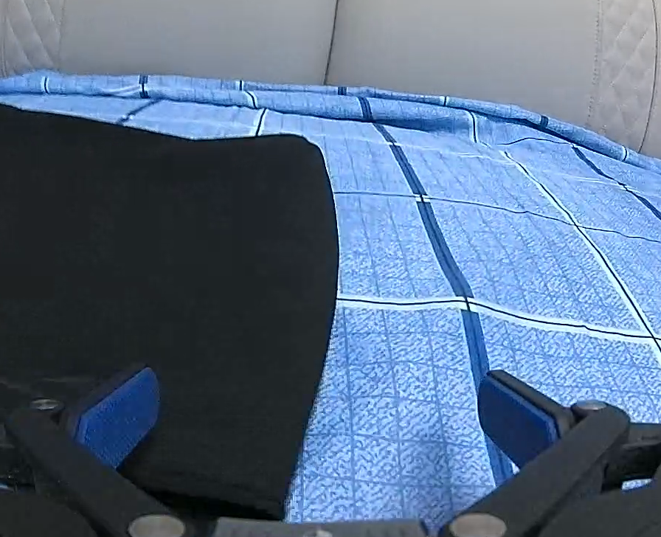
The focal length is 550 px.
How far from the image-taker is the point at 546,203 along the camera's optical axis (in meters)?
0.344

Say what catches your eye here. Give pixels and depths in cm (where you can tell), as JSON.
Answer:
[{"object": "pants", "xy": [32, 248]}, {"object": "bare sheet", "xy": [585, 285], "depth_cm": 25.9}]

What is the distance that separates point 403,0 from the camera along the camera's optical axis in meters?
0.521

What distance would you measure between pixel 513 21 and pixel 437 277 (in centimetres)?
39.8

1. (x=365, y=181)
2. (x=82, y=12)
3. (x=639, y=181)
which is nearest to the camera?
(x=365, y=181)

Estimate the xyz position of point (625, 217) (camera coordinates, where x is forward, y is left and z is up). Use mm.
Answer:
(352, -211, 35)

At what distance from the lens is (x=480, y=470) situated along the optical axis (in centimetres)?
15.7

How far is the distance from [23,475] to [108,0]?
558 millimetres

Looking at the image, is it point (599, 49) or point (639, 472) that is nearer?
point (639, 472)

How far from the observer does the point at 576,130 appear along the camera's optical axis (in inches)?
20.18

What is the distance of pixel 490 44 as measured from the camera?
0.522 metres

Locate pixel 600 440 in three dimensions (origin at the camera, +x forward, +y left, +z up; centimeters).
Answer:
(7.7, -4.3, -2.8)

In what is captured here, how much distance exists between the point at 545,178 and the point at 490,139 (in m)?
0.139

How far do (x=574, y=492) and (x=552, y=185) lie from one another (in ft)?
1.155

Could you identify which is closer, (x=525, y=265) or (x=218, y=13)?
(x=525, y=265)

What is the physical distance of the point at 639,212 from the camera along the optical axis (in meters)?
0.364

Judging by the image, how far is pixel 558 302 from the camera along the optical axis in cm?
24.5

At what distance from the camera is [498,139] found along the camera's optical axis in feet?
1.693
